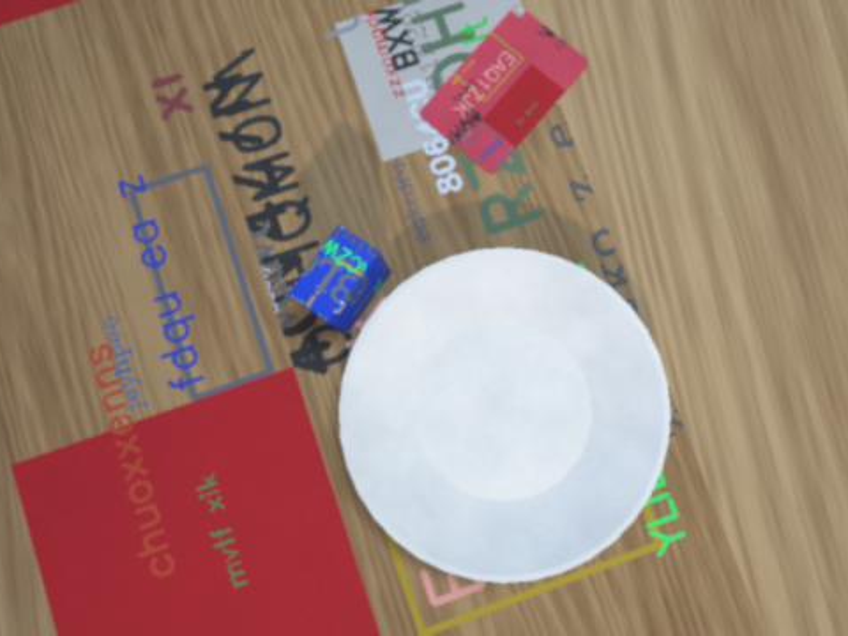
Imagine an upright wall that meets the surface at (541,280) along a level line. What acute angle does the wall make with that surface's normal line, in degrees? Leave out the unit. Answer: 33
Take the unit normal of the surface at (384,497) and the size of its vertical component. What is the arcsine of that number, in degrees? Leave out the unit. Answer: 57
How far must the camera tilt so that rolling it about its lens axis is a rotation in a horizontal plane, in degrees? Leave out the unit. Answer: 8
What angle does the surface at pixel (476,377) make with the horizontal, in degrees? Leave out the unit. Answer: 0
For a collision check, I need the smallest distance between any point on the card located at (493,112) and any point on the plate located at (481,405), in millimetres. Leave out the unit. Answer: 52
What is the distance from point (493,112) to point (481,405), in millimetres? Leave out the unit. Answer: 161
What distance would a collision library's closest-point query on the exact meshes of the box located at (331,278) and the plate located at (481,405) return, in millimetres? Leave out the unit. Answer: 9
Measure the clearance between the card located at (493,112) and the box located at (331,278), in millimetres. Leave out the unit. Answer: 75
